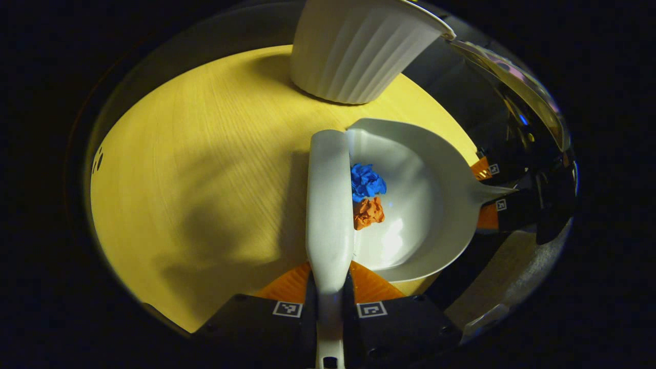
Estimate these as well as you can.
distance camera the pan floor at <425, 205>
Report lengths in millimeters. Looks like 176 mm.
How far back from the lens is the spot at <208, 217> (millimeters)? About 142 mm from the camera.
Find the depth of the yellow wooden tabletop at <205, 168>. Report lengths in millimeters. Looks like 154 mm.
